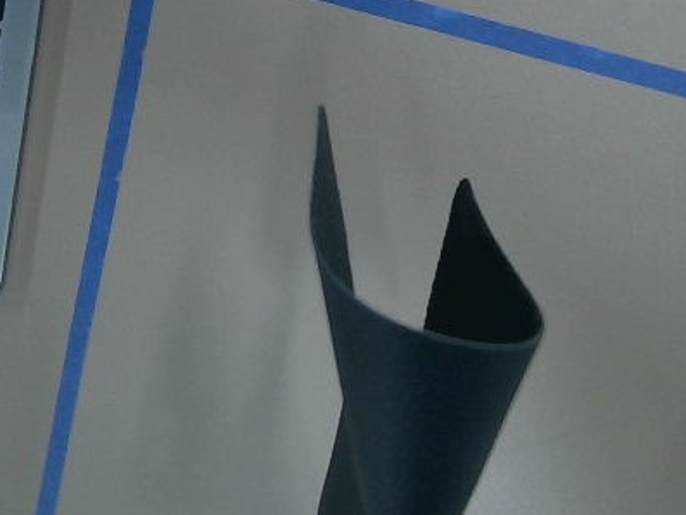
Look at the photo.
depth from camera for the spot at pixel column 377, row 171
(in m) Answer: 0.353
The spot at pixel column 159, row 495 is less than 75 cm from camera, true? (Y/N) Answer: Y.
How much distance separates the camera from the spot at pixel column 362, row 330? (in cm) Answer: 13.3
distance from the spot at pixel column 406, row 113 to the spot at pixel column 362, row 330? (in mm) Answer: 226
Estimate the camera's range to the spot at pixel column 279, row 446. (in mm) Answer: 399
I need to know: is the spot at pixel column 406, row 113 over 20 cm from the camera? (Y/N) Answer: Y.
